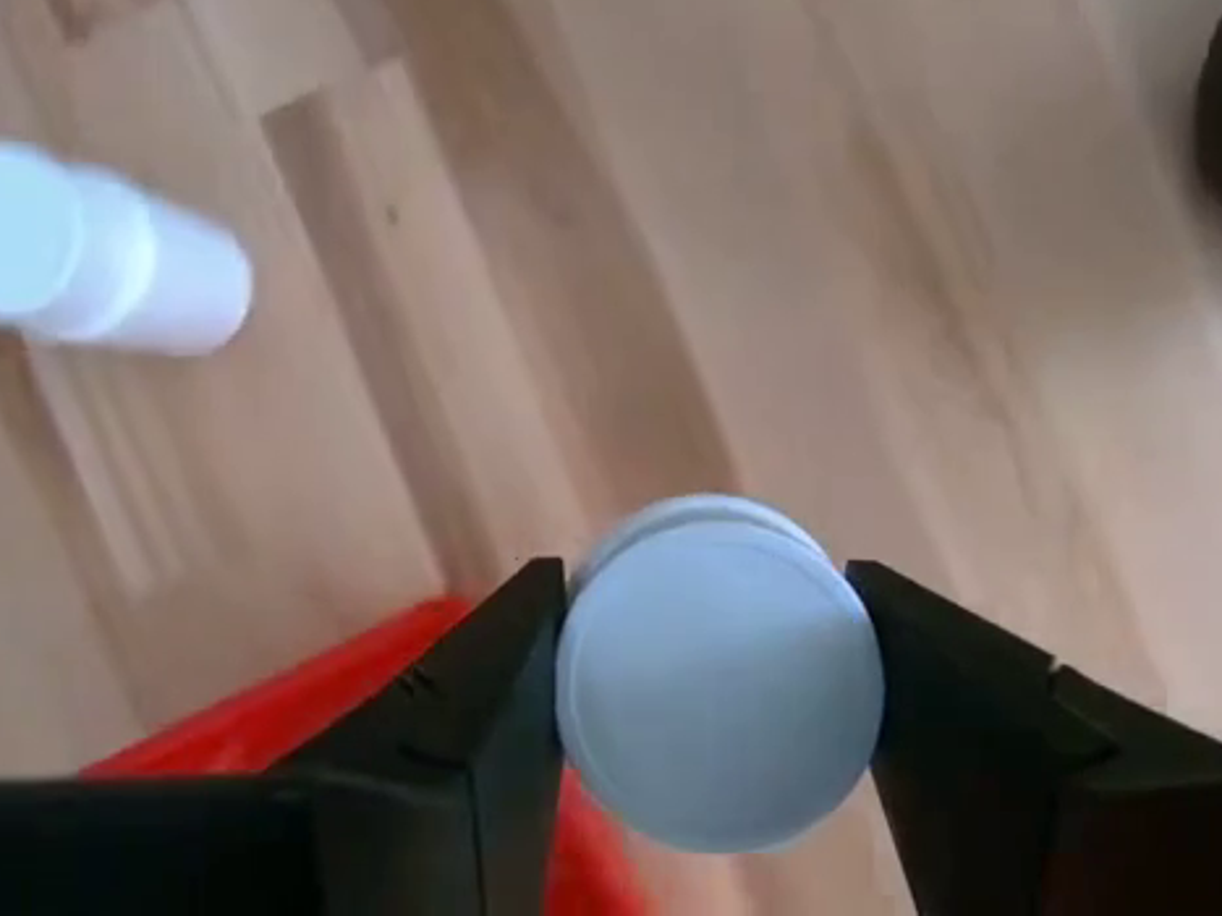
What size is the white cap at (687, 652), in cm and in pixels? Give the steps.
Actual size ≈ 3.5 cm
Opposite edges: (599, 564), (838, 803)
Apparent size = √((838 − 599)² + (803 − 564)²) = 338 px
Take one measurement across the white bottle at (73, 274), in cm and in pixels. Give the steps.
Actual size ≈ 3.9 cm
Opposite edges: (53, 340), (106, 170)
Apparent size = √((106 − 53)² + (340 − 170)²) = 178 px
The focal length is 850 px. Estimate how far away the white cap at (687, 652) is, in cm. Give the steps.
Distance = focal length × actual size ÷ apparent size = 850 × 3.5 ÷ 338 = 8.8 cm
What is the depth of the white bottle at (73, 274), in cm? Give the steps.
Distance = focal length × actual size ÷ apparent size = 850 × 3.9 ÷ 178 = 18.6 cm
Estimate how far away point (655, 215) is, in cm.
23.6
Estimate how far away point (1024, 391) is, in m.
0.233
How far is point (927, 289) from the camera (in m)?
0.233
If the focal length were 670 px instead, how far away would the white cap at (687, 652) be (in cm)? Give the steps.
Distance = focal length × actual size ÷ apparent size = 670 × 3.5 ÷ 338 = 6.9 cm
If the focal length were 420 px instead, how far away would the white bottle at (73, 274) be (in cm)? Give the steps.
Distance = focal length × actual size ÷ apparent size = 420 × 3.9 ÷ 178 = 9.2 cm
